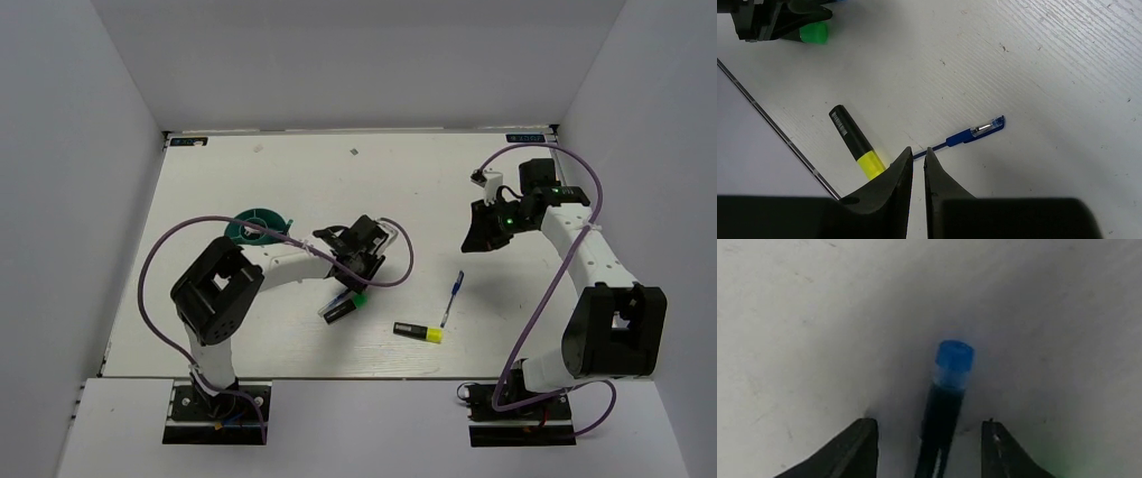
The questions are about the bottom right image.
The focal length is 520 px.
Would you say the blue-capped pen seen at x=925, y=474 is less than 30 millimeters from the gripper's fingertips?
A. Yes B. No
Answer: A
